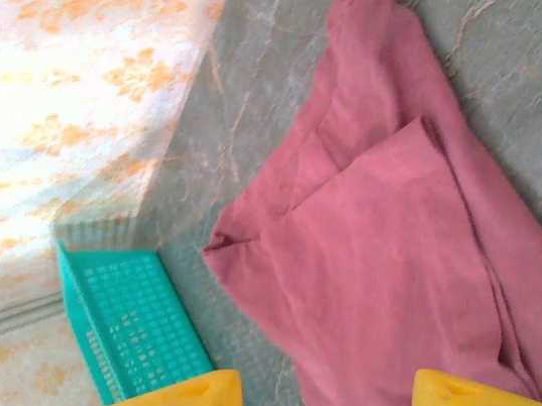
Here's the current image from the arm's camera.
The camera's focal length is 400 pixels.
[request] Does the shirt at (403, 273) fall inside a 8 inches radius around the gripper's fingertips? (Y/N)
[reply] Y
[request] If the robot picked up the shirt at (403, 273), which horizontal direction would it need to carry it to reach the teal basket at (120, 323)?
[reply] left
[request] which direction in depth does the teal basket at (120, 323) travel to get to the shirt at (403, 273): farther from the camera or closer to it?
[reply] closer
